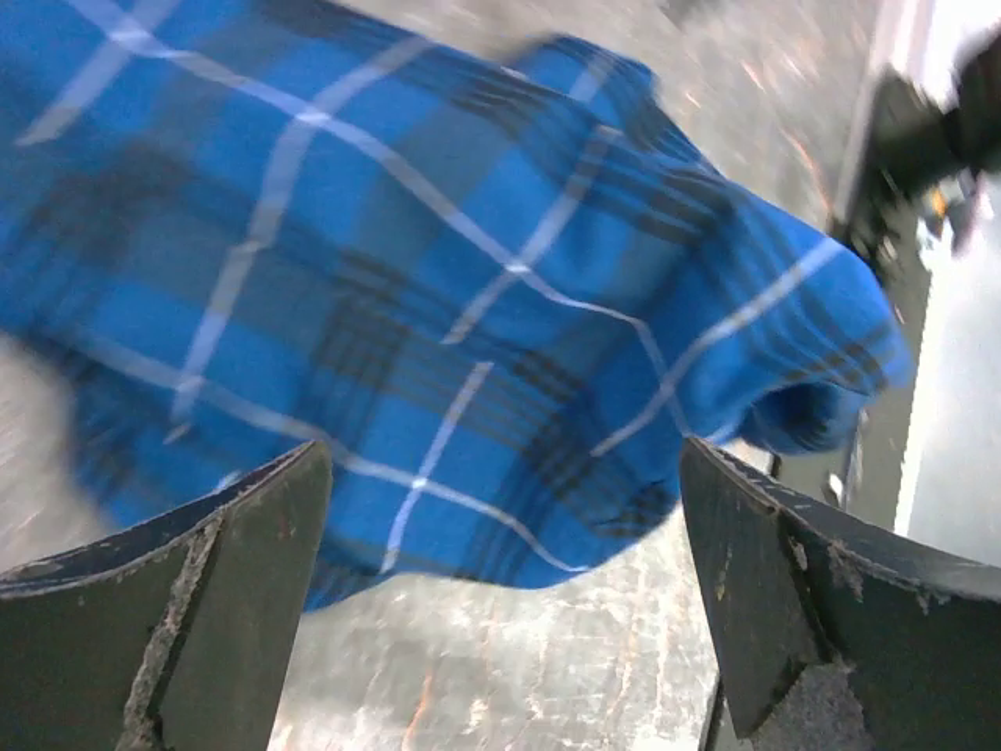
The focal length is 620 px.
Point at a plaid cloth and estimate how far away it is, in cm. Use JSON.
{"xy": [454, 298], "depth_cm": 28.4}
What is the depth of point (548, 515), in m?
0.342
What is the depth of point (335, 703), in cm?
31.3
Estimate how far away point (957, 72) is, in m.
0.451
